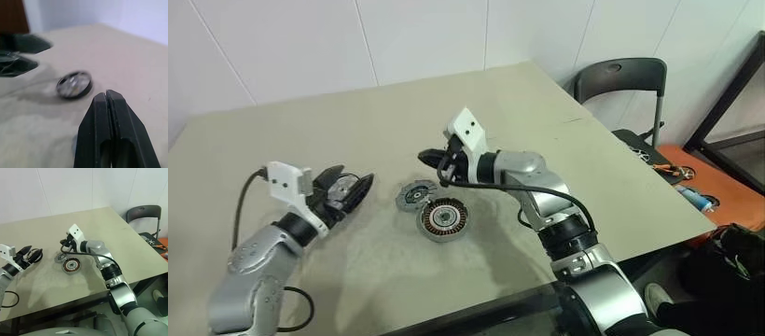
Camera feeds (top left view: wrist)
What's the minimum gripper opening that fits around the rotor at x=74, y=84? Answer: Approx. 7.7 cm
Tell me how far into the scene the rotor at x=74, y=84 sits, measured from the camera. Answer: Approx. 29.4 cm
